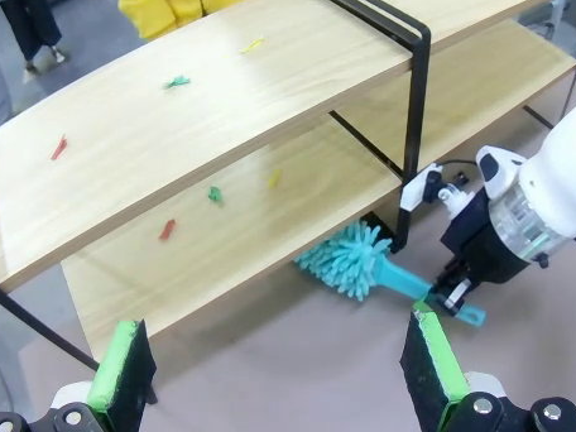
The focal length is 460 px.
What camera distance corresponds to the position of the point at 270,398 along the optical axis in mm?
558

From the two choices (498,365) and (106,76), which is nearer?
(106,76)

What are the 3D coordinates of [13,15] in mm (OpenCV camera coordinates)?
(-1710, -1251, 2315)

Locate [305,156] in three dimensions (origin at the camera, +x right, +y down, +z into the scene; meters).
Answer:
(0.021, -0.075, 0.569)

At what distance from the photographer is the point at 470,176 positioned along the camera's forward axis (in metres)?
0.71

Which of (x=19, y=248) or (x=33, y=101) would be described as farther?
(x=33, y=101)

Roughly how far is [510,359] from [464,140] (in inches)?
11.58

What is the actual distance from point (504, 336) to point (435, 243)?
17.3cm

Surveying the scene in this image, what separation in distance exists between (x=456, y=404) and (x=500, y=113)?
566 mm

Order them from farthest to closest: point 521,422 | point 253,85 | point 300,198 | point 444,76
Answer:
point 444,76 → point 300,198 → point 253,85 → point 521,422

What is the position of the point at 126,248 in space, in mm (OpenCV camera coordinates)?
(-192, 39, 523)

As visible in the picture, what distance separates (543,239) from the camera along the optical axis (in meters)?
0.37

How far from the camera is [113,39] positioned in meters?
2.78

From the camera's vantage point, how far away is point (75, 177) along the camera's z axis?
34.7 centimetres

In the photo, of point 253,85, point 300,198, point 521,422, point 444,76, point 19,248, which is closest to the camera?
point 521,422

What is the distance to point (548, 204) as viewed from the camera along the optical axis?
35.4 centimetres

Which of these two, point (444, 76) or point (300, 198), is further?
point (444, 76)

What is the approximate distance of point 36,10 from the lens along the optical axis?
7.857ft

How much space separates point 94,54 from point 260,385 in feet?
9.14

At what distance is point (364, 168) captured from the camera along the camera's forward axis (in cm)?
54.5

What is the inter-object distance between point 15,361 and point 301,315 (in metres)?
1.52

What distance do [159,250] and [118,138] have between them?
0.603 feet

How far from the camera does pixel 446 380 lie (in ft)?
0.34
